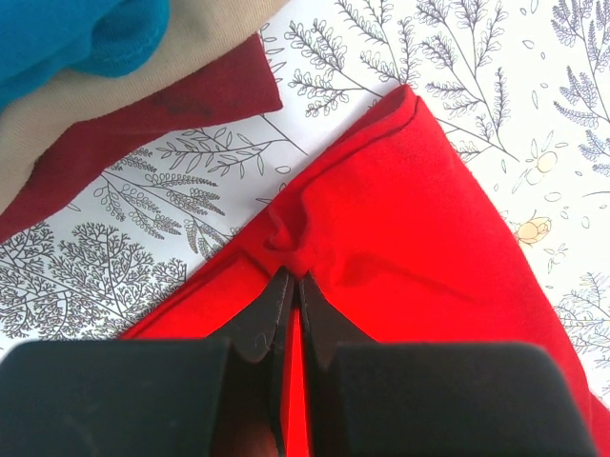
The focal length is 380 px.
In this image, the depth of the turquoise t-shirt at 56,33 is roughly 6.2 centimetres.
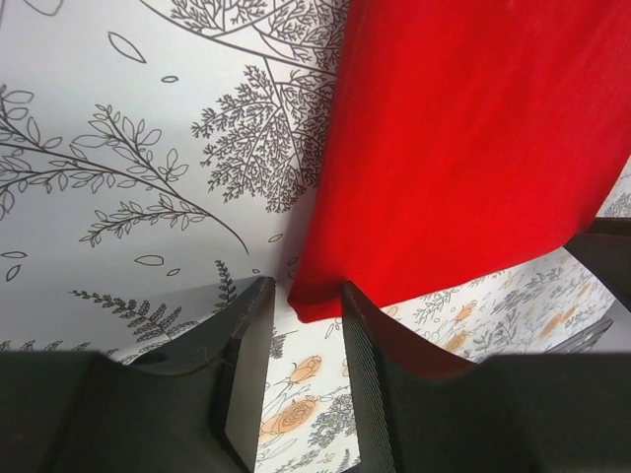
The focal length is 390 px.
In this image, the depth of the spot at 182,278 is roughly 12.8 centimetres.
